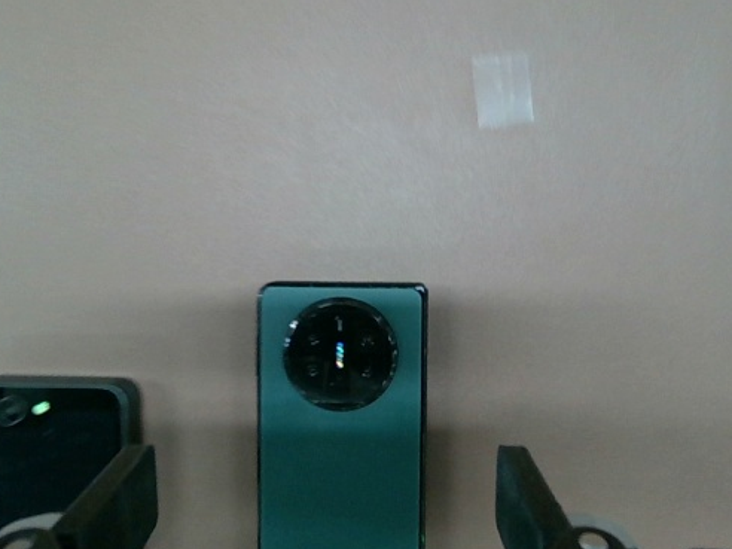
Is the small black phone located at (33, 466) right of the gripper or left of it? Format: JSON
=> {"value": "left"}
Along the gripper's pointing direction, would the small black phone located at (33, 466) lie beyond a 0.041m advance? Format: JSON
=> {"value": true}
